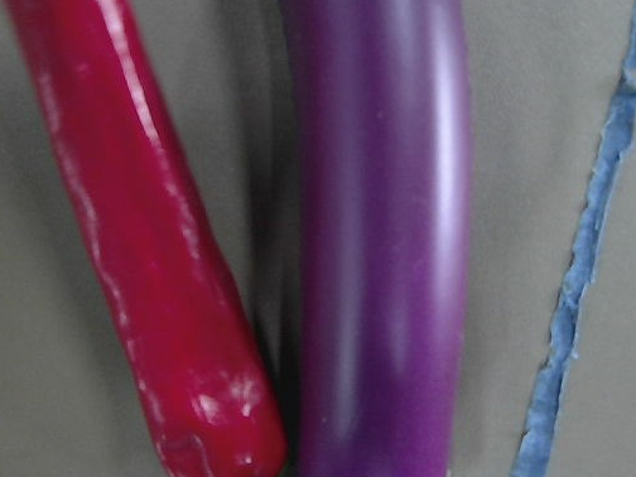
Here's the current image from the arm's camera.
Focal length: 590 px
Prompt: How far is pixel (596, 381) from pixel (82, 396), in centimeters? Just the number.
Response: 14.5

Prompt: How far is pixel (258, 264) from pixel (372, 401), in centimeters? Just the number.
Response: 5.3

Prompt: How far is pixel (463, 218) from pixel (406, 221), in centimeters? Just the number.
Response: 1.6

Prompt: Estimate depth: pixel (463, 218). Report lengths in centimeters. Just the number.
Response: 13.5

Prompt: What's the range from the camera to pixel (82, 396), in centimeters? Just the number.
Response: 16.6

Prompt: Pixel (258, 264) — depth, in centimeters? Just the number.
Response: 16.5

